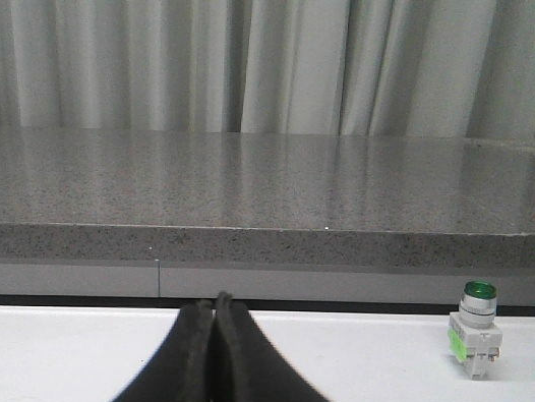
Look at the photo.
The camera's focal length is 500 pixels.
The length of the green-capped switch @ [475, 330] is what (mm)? Looks like 85 millimetres.
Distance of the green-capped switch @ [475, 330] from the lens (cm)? 42.5 centimetres.
